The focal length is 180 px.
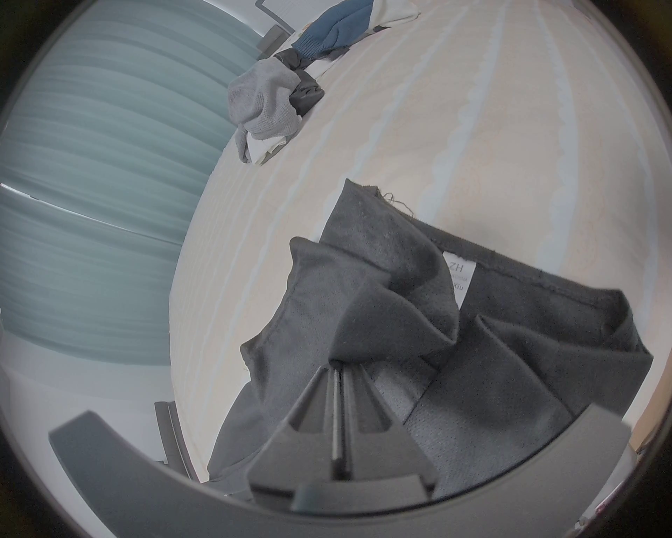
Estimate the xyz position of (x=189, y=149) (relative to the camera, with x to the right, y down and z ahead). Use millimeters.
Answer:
(-1002, -820, 886)

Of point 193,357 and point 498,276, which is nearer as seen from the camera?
point 498,276

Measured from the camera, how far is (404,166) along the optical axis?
0.396ft

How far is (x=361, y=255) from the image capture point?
0.423 feet

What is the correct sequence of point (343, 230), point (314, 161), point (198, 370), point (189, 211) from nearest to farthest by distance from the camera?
point (343, 230) < point (314, 161) < point (198, 370) < point (189, 211)

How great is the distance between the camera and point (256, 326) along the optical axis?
0.19m

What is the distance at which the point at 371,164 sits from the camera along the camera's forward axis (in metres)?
0.14

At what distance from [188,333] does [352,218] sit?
0.60 m

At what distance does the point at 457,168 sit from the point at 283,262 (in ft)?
0.56

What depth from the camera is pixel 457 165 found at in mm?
96

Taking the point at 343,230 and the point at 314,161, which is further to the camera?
the point at 314,161

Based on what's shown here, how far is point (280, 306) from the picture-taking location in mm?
171

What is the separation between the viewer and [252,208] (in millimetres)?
267

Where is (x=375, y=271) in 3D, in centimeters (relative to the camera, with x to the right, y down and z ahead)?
(2.6, 0.1, 12.0)

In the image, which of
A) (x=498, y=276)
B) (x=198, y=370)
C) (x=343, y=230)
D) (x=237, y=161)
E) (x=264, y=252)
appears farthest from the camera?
(x=237, y=161)

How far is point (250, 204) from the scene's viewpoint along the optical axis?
0.910ft

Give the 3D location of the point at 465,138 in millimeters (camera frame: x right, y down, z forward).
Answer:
(92, -93, 93)

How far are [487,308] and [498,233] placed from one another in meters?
0.04

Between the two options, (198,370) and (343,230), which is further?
(198,370)

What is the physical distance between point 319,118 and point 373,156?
150mm

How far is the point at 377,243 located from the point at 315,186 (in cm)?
10.1

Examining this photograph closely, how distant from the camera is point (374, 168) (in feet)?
0.45

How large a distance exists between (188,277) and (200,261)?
0.21 meters
